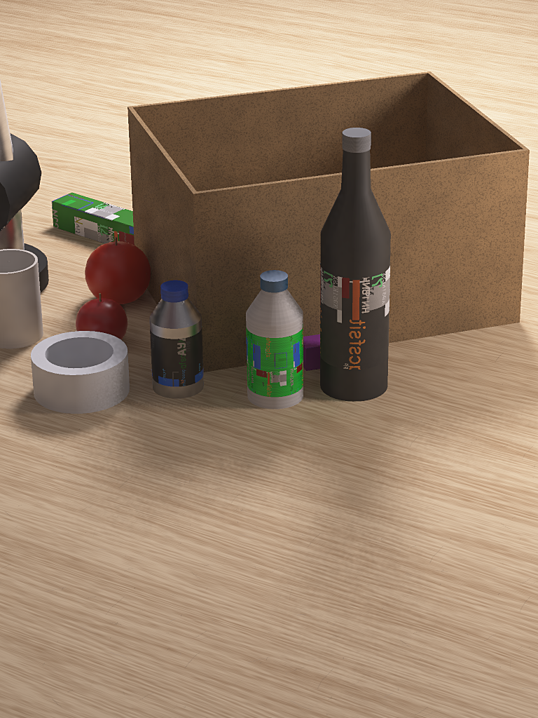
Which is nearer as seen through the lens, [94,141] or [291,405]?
[291,405]

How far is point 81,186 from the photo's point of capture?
2.60 m

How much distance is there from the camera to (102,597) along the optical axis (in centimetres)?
169.5

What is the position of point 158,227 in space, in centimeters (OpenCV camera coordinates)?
(-13.1, -15.7, 217.8)

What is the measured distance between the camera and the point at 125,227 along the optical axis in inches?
93.78

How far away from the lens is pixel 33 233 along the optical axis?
2.45m

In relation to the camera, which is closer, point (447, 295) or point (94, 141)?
point (447, 295)

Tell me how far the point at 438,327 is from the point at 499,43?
1144 millimetres

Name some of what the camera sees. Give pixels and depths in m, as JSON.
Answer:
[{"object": "bottle", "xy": [354, 282], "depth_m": 1.958}, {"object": "box", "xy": [92, 219], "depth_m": 2.415}]

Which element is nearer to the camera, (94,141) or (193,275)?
(193,275)

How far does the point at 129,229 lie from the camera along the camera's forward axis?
7.801ft

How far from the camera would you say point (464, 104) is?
7.366ft

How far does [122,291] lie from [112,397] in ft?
0.77

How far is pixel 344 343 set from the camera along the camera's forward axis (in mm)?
1994

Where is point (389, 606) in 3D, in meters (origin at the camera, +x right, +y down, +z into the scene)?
(0.110, 0.227, 1.676)

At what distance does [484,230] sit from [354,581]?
22.47 inches

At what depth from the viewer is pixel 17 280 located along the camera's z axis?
2113 millimetres

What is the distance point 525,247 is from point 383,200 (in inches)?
15.31
